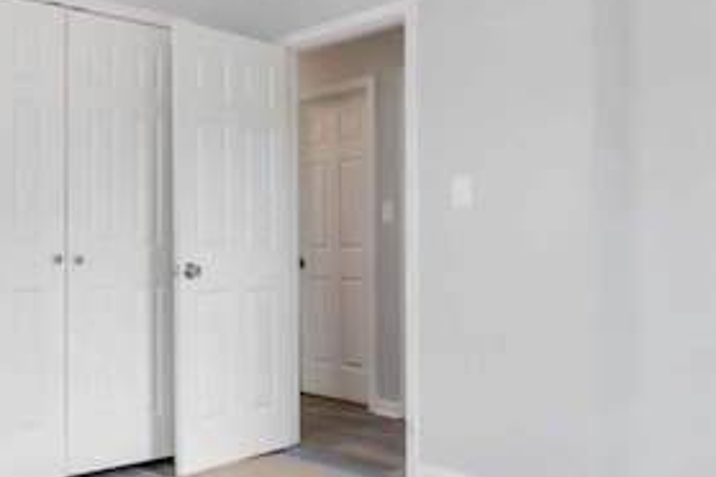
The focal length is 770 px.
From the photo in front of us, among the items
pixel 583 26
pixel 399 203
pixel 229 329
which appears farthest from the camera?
pixel 399 203

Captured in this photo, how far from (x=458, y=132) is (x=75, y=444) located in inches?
82.3

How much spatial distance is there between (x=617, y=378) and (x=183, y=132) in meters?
1.99

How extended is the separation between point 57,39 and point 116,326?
1.28m

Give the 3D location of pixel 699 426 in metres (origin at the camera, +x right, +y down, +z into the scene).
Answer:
(1.18, 0.69, 3.12)

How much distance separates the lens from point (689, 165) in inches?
125

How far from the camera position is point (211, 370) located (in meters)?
3.50

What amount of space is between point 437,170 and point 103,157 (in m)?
1.43

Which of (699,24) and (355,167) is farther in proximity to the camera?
(355,167)

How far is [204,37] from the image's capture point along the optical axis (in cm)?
351

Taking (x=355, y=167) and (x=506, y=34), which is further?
(x=355, y=167)

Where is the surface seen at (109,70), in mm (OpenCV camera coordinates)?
(-1112, -754, 3346)

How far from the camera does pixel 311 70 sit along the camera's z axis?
550 cm

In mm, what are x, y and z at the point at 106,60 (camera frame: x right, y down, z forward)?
(-1121, -799, 3338)

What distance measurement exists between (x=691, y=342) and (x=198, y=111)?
2144 millimetres

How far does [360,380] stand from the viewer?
523 centimetres

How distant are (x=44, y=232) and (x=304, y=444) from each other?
1.78 metres

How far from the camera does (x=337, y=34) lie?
3819 mm

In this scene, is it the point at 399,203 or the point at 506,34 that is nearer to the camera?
the point at 506,34

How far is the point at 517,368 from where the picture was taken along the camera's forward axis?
125 inches

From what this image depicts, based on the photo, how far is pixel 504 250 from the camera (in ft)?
10.6

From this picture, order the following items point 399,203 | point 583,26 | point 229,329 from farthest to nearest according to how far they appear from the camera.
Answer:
point 399,203 > point 229,329 > point 583,26

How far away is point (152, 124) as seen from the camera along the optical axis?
3.53 metres
